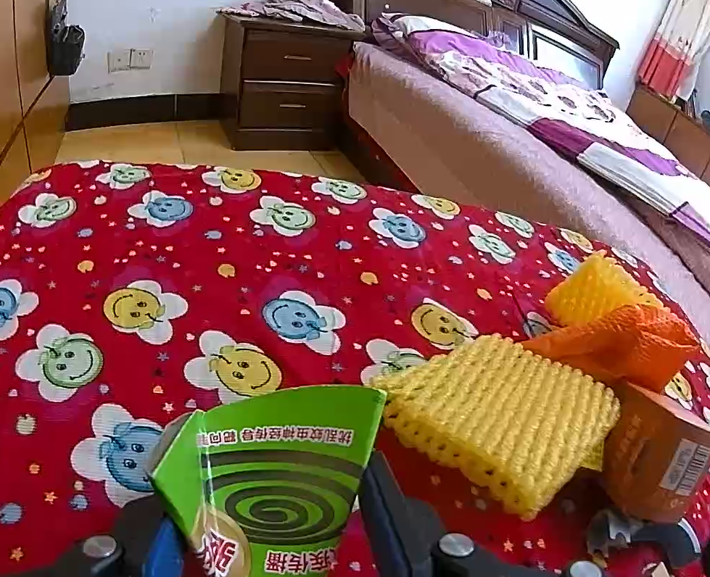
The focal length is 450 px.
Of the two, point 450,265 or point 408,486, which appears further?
point 450,265

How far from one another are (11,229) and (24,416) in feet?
0.45

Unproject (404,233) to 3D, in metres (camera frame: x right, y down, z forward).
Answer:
(0.032, -0.035, 0.283)

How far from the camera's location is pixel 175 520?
7.9 cm

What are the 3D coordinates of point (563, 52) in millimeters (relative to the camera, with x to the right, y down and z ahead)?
(1253, -1393, 2138)

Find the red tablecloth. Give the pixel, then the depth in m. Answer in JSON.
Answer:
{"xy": [56, 246], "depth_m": 0.200}

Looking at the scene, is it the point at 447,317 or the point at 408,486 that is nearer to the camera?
the point at 408,486

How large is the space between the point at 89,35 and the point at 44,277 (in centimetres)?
169.9

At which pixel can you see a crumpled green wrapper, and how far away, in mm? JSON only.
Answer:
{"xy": [270, 483], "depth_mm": 97}

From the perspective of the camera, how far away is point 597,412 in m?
0.15

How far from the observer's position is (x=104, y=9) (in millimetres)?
1250

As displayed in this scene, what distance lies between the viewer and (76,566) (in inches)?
2.19

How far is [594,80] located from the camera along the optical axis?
232.8 centimetres

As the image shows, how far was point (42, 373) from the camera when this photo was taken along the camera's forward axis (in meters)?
0.14

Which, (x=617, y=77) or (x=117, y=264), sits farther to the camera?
(x=617, y=77)

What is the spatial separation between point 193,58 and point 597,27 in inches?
93.13

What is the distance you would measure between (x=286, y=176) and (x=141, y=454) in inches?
8.63

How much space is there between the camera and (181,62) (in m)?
1.54

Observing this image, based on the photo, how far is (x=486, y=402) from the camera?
0.15 meters
